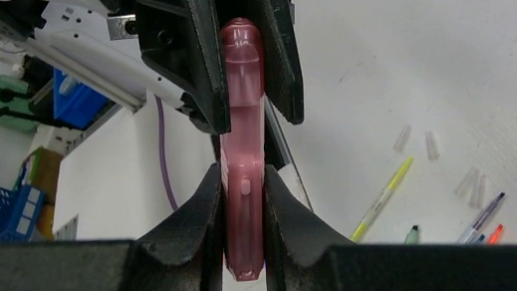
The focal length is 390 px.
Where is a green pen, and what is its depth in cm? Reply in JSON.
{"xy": [413, 235], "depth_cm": 40.3}
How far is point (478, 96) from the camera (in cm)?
43.3
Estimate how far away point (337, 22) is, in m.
0.62
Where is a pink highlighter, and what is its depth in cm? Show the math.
Pixel: (243, 144)
Edge pixels: (242, 18), (242, 280)
Size in pixels = 280 - 18 = 262 px
Actual size ≈ 7.8 cm
Depth = focal length · actual size / size in pixels = 390 · 7.8 / 262 = 11.6 cm
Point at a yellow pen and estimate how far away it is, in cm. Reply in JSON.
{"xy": [399, 173], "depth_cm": 44.5}
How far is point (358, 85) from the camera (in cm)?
54.4
